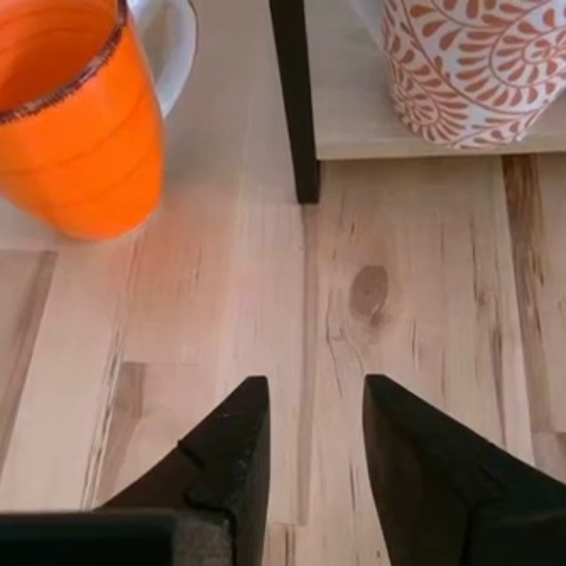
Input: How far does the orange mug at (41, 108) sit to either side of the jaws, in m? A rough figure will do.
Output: left 0.09
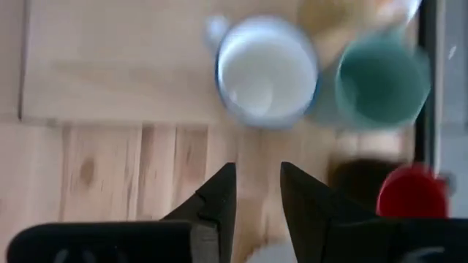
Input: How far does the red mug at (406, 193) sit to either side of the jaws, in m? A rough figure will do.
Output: right 0.19
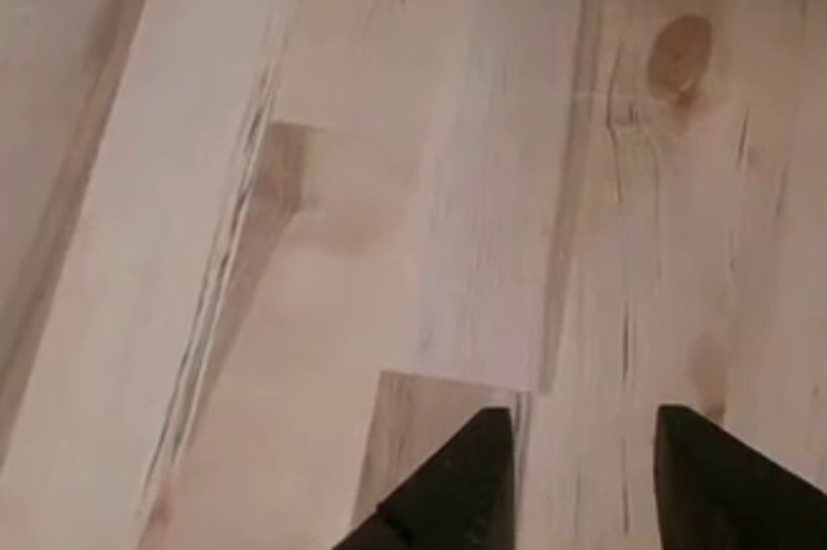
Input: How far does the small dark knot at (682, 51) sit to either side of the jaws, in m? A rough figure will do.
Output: right 0.04
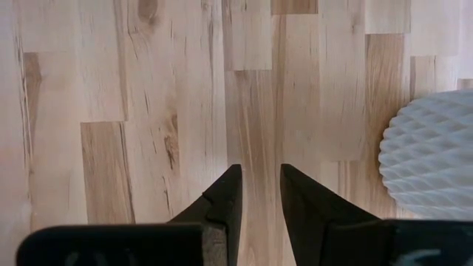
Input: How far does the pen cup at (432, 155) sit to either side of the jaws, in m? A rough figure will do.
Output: right 0.12
